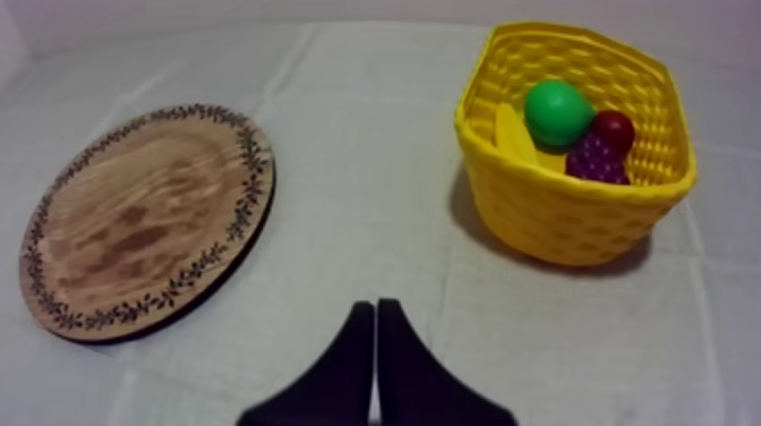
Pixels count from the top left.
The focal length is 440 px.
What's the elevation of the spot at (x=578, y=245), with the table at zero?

4.0 centimetres

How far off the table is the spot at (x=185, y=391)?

0.0 centimetres

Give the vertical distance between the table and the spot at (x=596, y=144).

4.3 centimetres

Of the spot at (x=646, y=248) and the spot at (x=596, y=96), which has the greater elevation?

The spot at (x=596, y=96)

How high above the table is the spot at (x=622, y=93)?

5.4 centimetres

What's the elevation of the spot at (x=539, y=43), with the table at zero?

8.5 centimetres

